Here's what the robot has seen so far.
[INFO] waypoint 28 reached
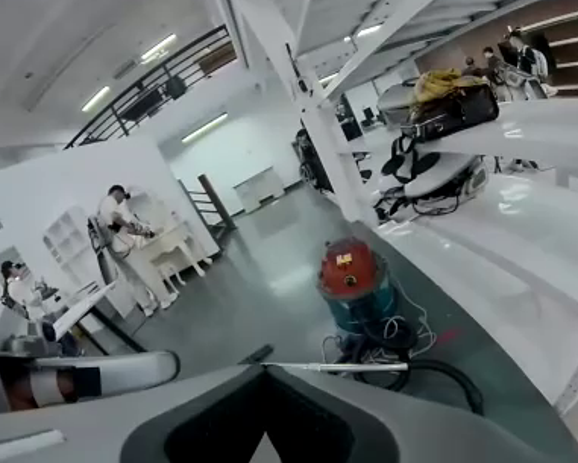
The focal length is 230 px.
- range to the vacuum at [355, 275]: 2.8 ft
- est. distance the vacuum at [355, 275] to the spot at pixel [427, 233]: 4.1 ft
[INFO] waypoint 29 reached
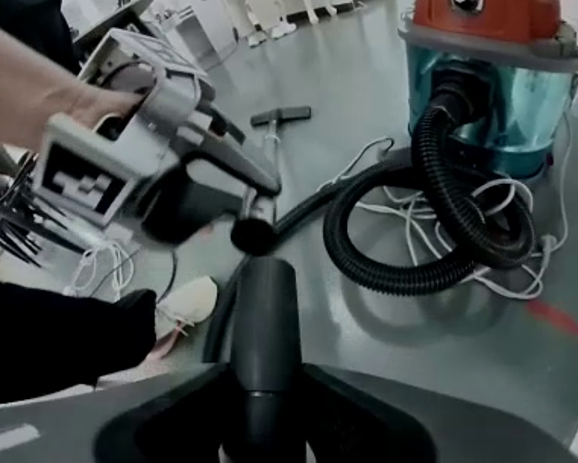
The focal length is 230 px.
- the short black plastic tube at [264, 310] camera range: 0.3 ft
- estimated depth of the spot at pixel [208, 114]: 0.6 ft
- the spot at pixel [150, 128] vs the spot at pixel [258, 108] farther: the spot at pixel [258, 108]
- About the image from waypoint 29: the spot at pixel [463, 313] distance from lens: 1.1 ft
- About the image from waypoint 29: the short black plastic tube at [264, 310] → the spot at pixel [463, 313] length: 1.3 ft
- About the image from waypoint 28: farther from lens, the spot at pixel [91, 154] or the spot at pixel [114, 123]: the spot at pixel [114, 123]
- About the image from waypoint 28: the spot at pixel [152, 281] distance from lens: 8.4 ft
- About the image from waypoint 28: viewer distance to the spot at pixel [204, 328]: 5.7 ft
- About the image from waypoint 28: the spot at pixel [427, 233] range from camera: 5.7 ft
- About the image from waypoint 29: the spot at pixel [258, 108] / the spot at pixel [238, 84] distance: 1.8 ft
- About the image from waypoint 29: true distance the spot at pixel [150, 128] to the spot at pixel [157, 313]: 1.5 ft
